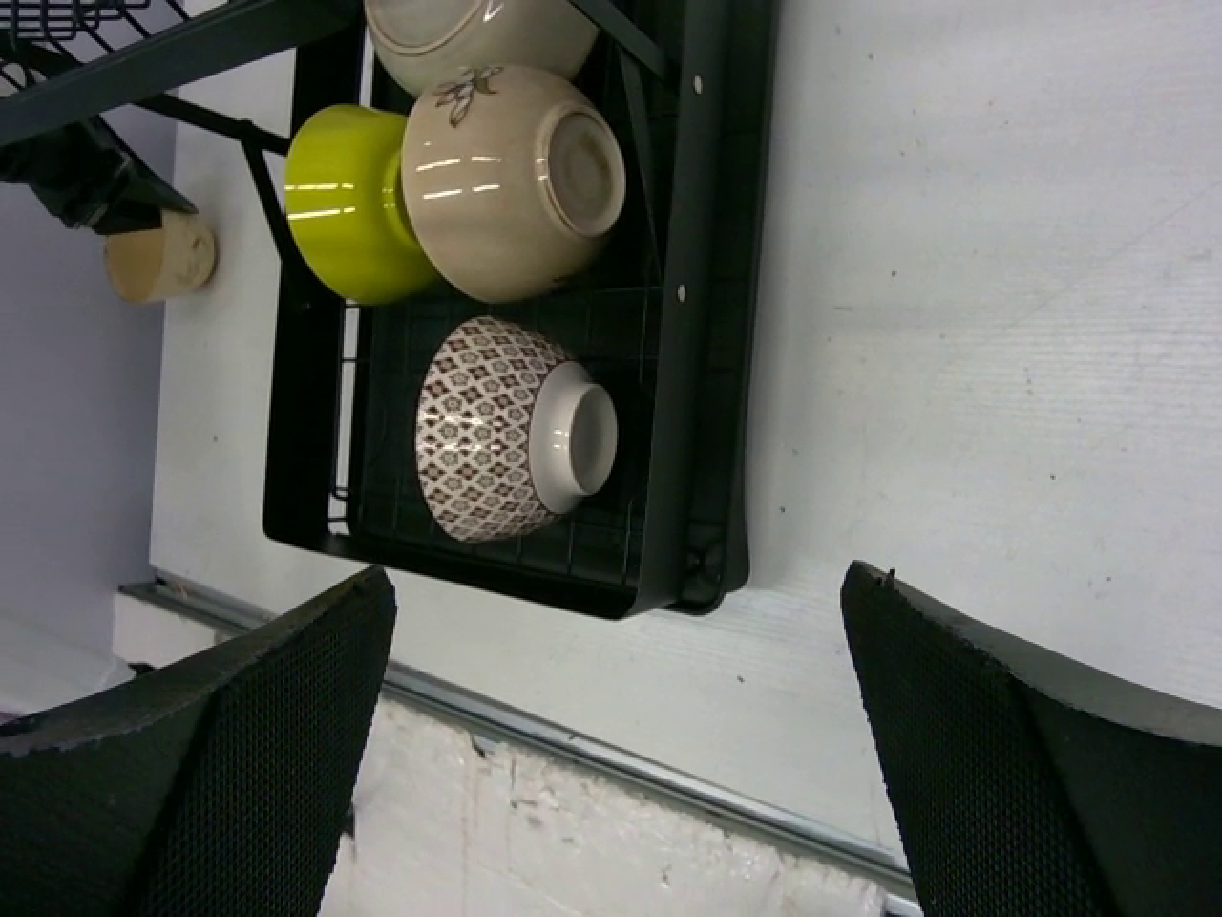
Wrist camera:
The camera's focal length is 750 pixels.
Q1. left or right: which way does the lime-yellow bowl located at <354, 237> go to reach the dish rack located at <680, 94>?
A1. right

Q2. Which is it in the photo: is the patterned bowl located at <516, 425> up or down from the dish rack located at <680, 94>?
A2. down

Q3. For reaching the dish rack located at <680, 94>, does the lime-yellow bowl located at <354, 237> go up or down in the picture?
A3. up

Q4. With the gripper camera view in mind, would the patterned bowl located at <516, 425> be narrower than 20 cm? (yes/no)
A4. yes

